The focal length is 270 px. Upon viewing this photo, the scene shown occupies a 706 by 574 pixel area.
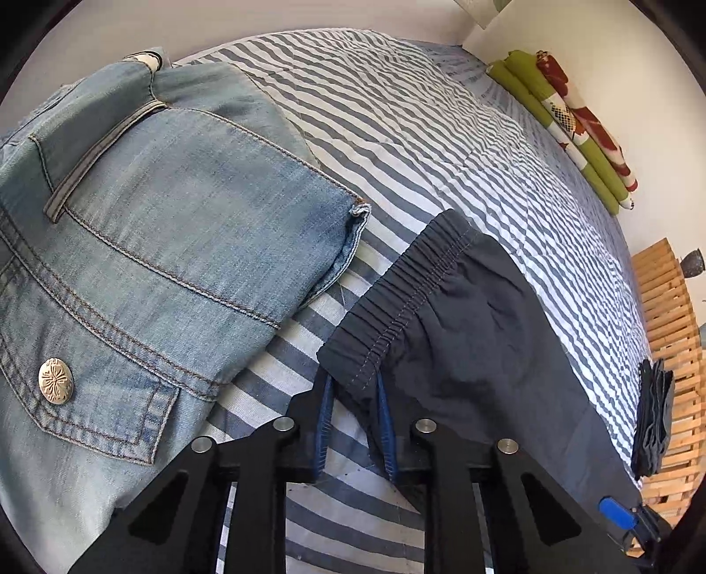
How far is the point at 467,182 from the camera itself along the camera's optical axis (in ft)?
0.688

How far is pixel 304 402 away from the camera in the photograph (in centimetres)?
7.4

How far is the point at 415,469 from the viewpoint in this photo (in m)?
0.052

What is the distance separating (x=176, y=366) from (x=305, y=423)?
0.054m

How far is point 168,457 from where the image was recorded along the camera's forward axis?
0.073m

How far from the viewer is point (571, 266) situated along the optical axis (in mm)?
261

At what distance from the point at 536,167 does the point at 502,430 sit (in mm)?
426

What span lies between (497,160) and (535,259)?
13.9cm

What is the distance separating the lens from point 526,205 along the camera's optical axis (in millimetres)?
250

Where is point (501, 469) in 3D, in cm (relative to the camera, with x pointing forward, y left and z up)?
(4.6, -3.3, -3.8)

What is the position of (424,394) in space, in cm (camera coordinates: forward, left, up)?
(11.6, -3.2, -4.2)

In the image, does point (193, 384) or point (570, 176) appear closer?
point (193, 384)

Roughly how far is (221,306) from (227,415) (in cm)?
4.3

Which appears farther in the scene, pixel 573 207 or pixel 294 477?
pixel 573 207

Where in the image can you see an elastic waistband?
(411, 287)

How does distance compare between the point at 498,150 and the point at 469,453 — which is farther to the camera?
the point at 498,150

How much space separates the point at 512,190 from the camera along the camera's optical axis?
0.249m

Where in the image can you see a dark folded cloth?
[653, 420]

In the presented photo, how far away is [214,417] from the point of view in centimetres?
8.9
